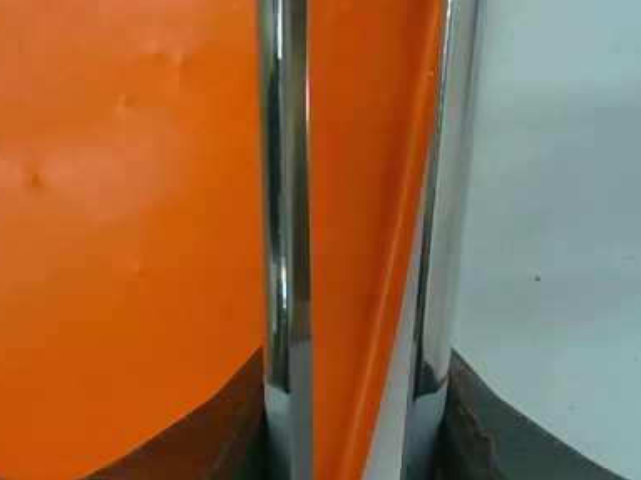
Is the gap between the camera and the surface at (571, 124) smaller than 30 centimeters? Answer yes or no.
Yes
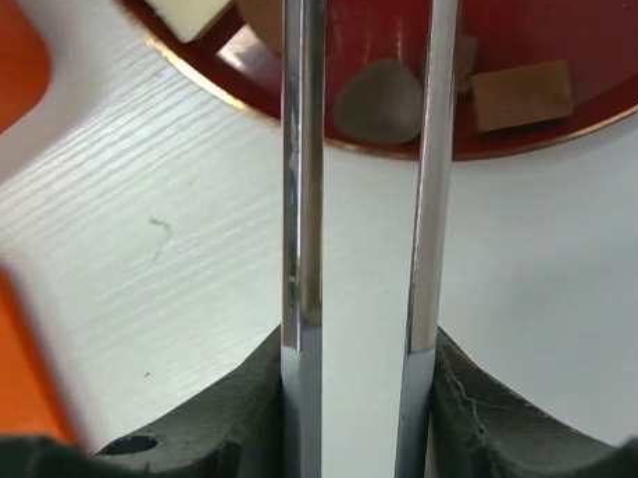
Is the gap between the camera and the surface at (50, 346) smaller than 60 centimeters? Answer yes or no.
Yes
